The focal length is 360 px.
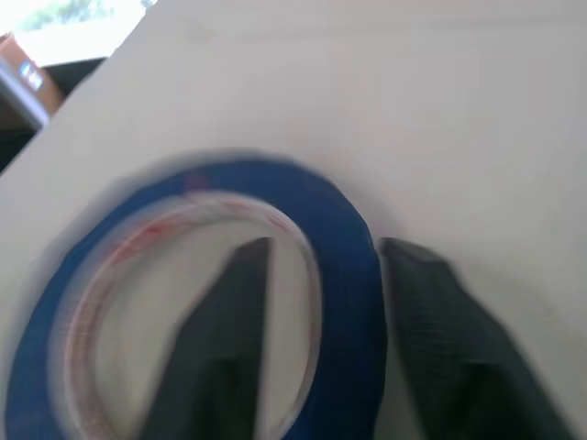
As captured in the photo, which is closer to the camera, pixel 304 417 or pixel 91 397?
pixel 304 417

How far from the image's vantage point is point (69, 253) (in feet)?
0.497

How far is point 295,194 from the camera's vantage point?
133 millimetres

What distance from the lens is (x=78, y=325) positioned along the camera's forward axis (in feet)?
0.444

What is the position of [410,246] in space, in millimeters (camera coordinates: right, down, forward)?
(32, 7, 101)

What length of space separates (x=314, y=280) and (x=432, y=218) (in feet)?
0.141

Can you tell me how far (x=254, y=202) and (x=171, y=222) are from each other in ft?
0.124

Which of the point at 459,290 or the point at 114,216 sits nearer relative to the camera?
the point at 459,290

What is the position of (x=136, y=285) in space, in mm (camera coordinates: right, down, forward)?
(-64, 26, 146)

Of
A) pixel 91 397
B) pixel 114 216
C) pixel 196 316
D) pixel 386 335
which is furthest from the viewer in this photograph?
pixel 114 216

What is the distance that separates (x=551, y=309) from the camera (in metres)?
0.093

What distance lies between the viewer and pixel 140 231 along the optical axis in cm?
14.6

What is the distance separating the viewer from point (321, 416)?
0.277 ft

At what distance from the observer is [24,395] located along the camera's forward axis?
12.1 cm

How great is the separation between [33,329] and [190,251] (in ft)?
0.211

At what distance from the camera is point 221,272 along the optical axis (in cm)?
8.1

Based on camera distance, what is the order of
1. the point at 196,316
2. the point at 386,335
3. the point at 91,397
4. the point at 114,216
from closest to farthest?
1. the point at 196,316
2. the point at 386,335
3. the point at 91,397
4. the point at 114,216

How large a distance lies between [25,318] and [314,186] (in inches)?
4.86

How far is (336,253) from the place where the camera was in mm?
113

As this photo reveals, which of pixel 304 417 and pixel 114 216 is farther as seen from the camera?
pixel 114 216

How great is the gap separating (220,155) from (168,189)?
3.0cm

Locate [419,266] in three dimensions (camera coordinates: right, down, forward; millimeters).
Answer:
(28, 10, 82)

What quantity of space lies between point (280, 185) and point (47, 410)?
10.9 centimetres
